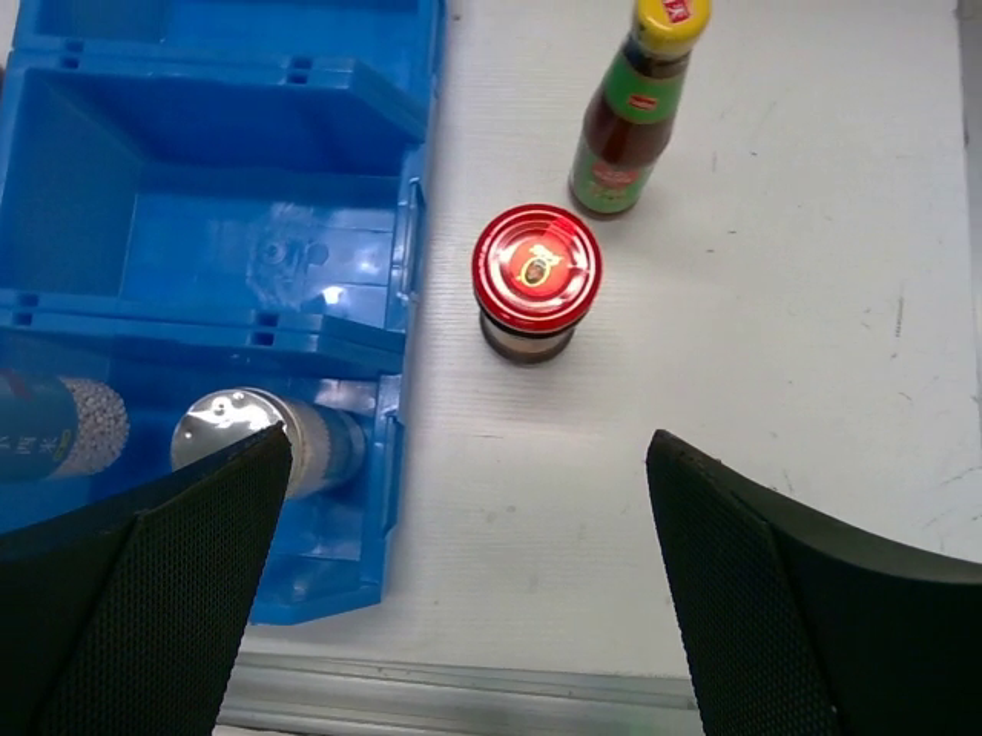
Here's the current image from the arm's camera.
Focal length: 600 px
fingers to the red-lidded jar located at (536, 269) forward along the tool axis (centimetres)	14.9
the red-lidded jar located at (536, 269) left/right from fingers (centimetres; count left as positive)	-2.7
